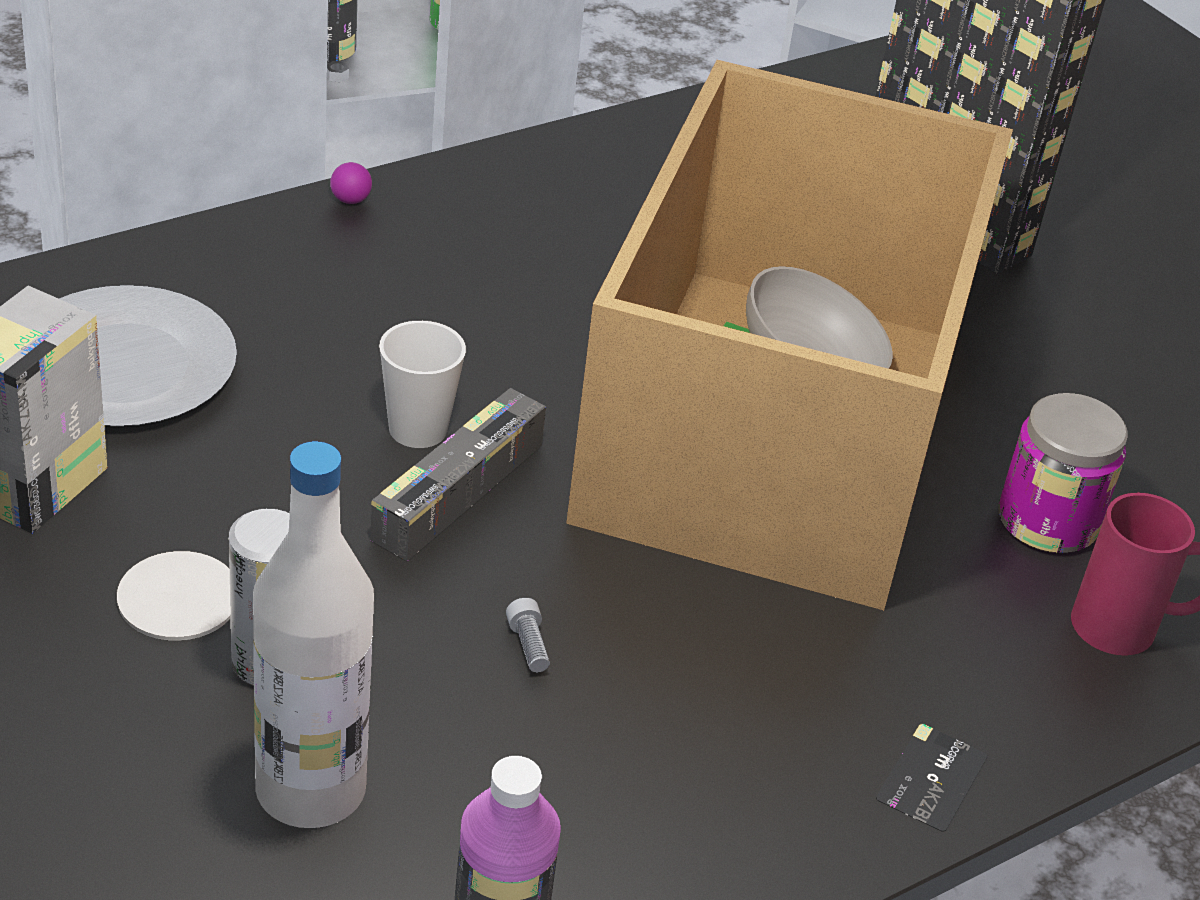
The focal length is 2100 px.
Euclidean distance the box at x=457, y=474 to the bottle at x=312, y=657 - 0.35 m
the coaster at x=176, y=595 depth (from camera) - 1.57 m
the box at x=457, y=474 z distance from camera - 1.64 m
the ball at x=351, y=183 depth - 1.95 m
